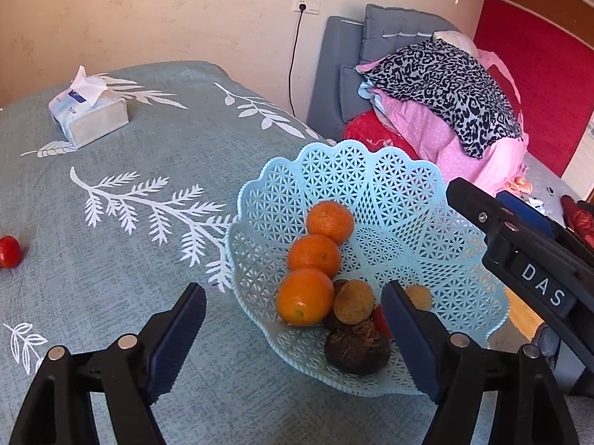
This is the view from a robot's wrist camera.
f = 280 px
Trimming the image from the bottom edge upward, which of the orange at (305,296) or the tissue pack stays visible longer?
The tissue pack

At a constant speed, which of the orange at (305,296) or the tissue pack would the camera reach later if heading straight for it?
The tissue pack

Advising a photographer using on-camera flash on two matching objects: which risks being overexposed, the tissue pack or the orange at (305,296)?
The orange

Suppose two grippers wait at opposite side edges of the image. Which one, left or right, has the shorter reach to the light blue lattice fruit basket at (408,236)?
Right

After a horizontal mirror of the image, is the orange at (305,296) found to the left or right of the tissue pack?
Left

Mirror the photo across its vertical centre line. From the tissue pack, which way is the orange at (305,296) now, left or right?
Left

